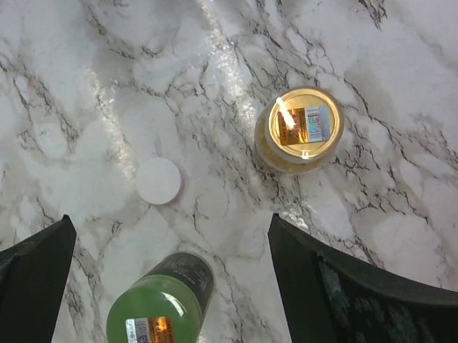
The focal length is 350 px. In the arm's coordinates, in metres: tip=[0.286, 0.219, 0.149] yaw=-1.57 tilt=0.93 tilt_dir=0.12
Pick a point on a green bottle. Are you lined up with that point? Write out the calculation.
Green bottle: at (158, 327)
Spot straight below the gripper: (204, 215)
Offset right in the image ≈ -0.014 m
Offset up in the image ≈ -0.054 m
Image right, in the arm's axes = (cos(yaw), sin(yaw)) = (cos(-1.57), sin(-1.57)) = (0.001, -1.000)
Image up, in the arm's axes = (-sin(yaw), cos(yaw)) = (1.000, 0.001)
Move = offset right * image right + offset up * image up = -0.014 * (0.001, -1.000) + (-0.054) * (1.000, 0.001) = (-0.054, 0.014) m
Goal = tip + move = (0.286, 0.219) + (-0.054, 0.014) = (0.232, 0.233) m
Length of the move = sqrt((-0.054)^2 + 0.014^2) = 0.056 m
Lined up (within 0.02 m)? 0.056 >= 0.02, so no
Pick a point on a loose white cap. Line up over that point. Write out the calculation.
Loose white cap: at (159, 180)
Spot straight below the gripper: (204, 215)
Offset right in the image ≈ -0.035 m
Offset up in the image ≈ 0.029 m
Image right, in the arm's axes = (cos(yaw), sin(yaw)) = (cos(-1.57), sin(-1.57)) = (0.001, -1.000)
Image up, in the arm's axes = (-sin(yaw), cos(yaw)) = (1.000, 0.001)
Move = offset right * image right + offset up * image up = -0.035 * (0.001, -1.000) + 0.029 * (1.000, 0.001) = (0.029, 0.035) m
Goal = tip + move = (0.286, 0.219) + (0.029, 0.035) = (0.315, 0.254) m
Length of the move = sqrt(0.029^2 + 0.035^2) = 0.045 m
Lined up already (within 0.02 m)? 0.045 >= 0.02, so no
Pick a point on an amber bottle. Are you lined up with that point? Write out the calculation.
Amber bottle: at (300, 129)
Spot straight below the gripper: (204, 215)
Offset right in the image ≈ 0.061 m
Offset up in the image ≈ 0.048 m
Image right, in the arm's axes = (cos(yaw), sin(yaw)) = (cos(-1.57), sin(-1.57)) = (0.001, -1.000)
Image up, in the arm's axes = (-sin(yaw), cos(yaw)) = (1.000, 0.001)
Move = offset right * image right + offset up * image up = 0.061 * (0.001, -1.000) + 0.048 * (1.000, 0.001) = (0.048, -0.061) m
Goal = tip + move = (0.286, 0.219) + (0.048, -0.061) = (0.334, 0.158) m
Length of the move = sqrt(0.048^2 + (-0.061)^2) = 0.078 m
Lined up (within 0.02 m)? 0.078 >= 0.02, so no
